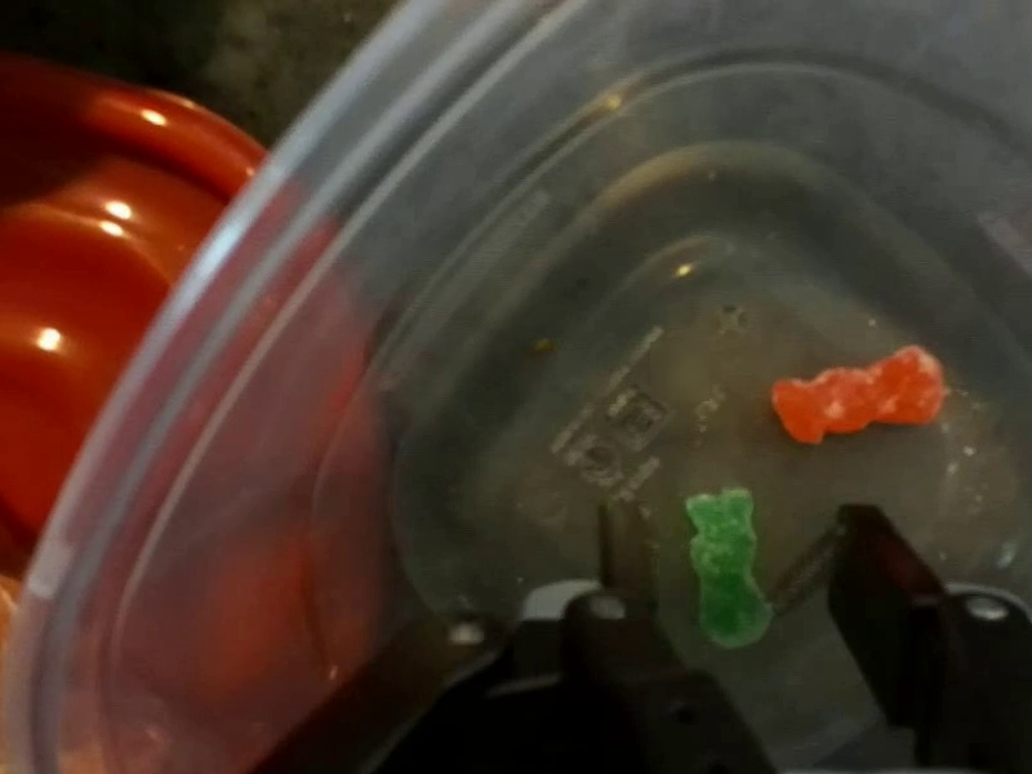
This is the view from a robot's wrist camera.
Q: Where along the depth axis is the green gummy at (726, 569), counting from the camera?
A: 179 millimeters
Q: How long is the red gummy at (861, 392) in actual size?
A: 30 millimeters
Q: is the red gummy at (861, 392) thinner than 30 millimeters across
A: Yes
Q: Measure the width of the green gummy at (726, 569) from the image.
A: 12 millimeters
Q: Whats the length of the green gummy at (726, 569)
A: 31 millimeters
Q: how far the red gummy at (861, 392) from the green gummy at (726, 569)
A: 41 millimeters
